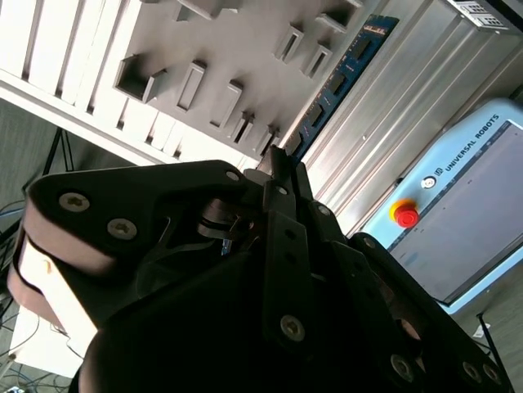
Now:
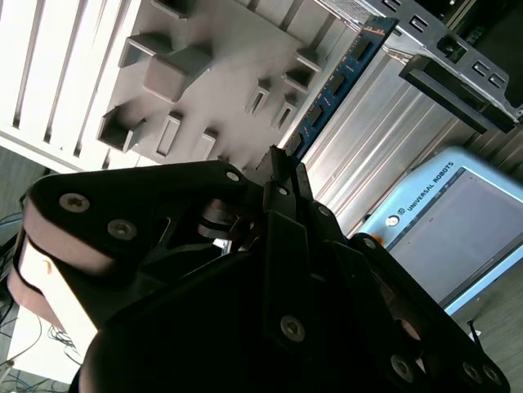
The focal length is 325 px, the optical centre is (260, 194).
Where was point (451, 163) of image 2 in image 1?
[496, 116]
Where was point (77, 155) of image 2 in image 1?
[90, 112]
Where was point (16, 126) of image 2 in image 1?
[26, 79]
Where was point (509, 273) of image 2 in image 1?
[520, 264]
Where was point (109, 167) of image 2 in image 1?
[124, 126]
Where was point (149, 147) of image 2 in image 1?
[168, 102]
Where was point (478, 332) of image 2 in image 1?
[488, 325]
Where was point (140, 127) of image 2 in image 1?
[160, 78]
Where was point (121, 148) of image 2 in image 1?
[140, 98]
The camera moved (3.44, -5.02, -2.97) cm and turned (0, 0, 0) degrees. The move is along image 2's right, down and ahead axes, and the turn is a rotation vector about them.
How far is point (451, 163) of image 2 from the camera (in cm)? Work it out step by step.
In image 1: (496, 116)
Lens distortion: small
With the camera's turn undone = (496, 116) rotated by (0, 0, 0) degrees = (496, 116)
Parallax in y = 116 - 163 = -47 px
Pixels from centre = 116 - 194 = -78 px
Depth = (focal length × move down - pixels from centre × move ahead) / parallax = (325 × (-5.02) - (-78) × (-2.97)) / (-47) = (-1631.5 - 231.66) / (-47) = -1863.16 / (-47) = 39.6 cm
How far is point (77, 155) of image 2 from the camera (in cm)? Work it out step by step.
In image 1: (90, 112)
Lens distortion: small
With the camera's turn undone = (90, 112) rotated by (0, 0, 0) degrees = (90, 112)
Parallax in y = 112 - 155 = -43 px
Pixels from centre = 112 - 194 = -82 px
Depth = (focal length × move down - pixels from centre × move ahead) / parallax = (325 × (-5.02) - (-82) × (-2.97)) / (-43) = (-1631.5 - 243.54) / (-43) = -1875.04 / (-43) = 43.6 cm
